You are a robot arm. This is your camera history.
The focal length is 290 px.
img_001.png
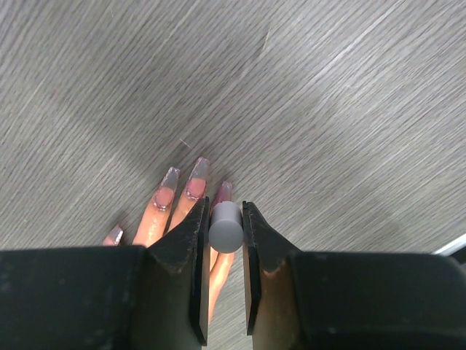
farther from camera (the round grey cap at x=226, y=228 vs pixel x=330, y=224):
Pixel x=330, y=224
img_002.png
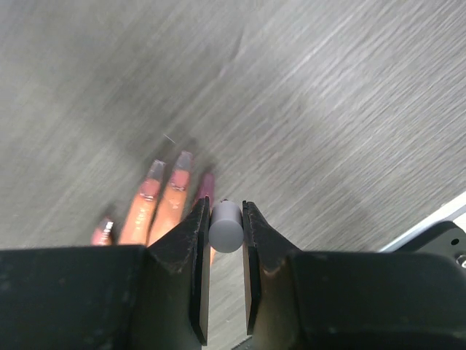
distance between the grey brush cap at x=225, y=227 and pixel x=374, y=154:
12.5 cm
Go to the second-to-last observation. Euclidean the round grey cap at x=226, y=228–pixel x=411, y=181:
12.7 cm
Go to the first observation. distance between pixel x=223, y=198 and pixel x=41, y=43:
12.6 cm
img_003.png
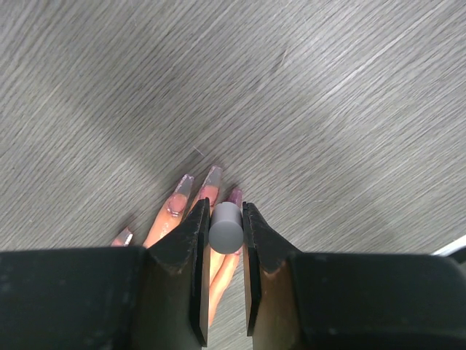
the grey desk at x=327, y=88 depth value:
15.7 cm
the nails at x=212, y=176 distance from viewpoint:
16.6 cm
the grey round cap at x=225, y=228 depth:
12.5 cm
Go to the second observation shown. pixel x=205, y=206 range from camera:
13.4 cm
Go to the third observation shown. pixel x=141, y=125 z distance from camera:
16.3 cm
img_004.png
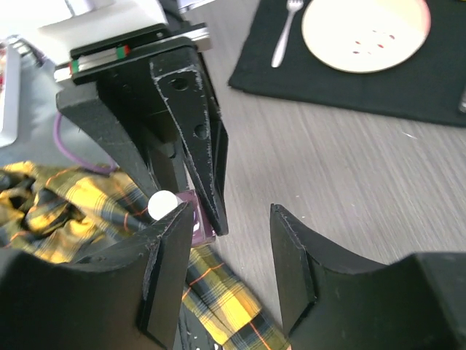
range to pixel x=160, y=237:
9.3 cm
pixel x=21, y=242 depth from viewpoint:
42.4 cm
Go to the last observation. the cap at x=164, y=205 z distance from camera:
14.3 cm
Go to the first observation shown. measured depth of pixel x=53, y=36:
14.4 cm
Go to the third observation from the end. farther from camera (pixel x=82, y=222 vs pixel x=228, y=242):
Pixel x=82, y=222
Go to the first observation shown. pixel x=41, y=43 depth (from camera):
14.5 cm
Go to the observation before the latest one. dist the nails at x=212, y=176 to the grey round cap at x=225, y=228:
4.8 cm
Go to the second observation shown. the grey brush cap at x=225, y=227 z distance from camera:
12.2 cm
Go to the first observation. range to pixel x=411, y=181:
17.7 cm
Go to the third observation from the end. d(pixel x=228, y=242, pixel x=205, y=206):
2.1 cm
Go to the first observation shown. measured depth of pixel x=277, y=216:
18.8 cm
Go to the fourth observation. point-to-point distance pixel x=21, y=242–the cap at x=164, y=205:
41.0 cm
